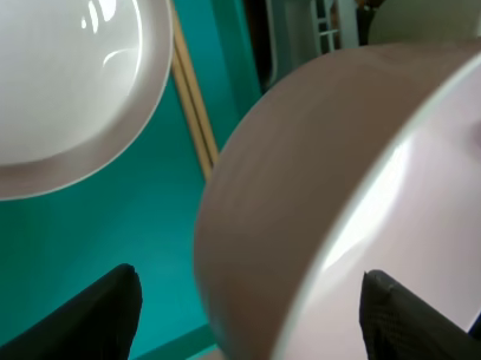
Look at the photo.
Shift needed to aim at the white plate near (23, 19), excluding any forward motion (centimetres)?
12.7 cm left; 4.4 cm up
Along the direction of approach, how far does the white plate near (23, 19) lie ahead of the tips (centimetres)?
Roughly 15.1 cm
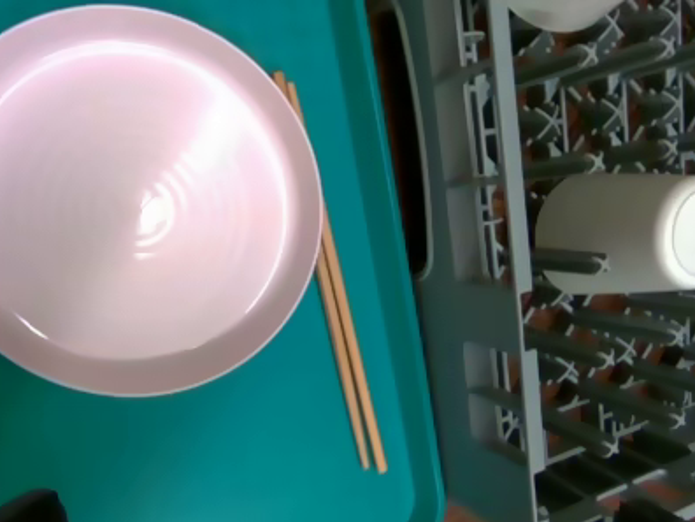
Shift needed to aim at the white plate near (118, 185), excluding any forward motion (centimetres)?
11.2 cm left; 0.6 cm up
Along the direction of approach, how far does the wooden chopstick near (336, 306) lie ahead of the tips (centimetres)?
Roughly 23.7 cm
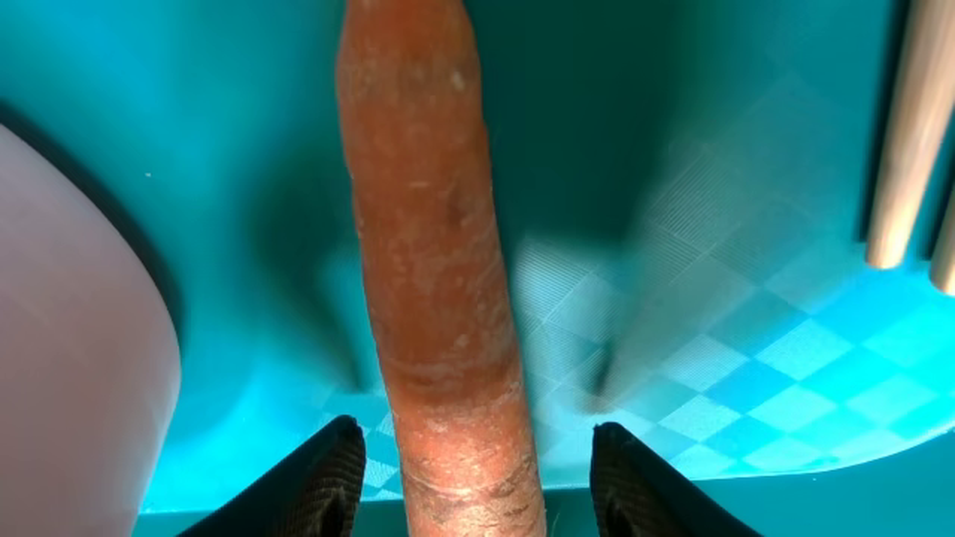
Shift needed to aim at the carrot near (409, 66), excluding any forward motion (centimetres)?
0.6 cm left; 6.9 cm up
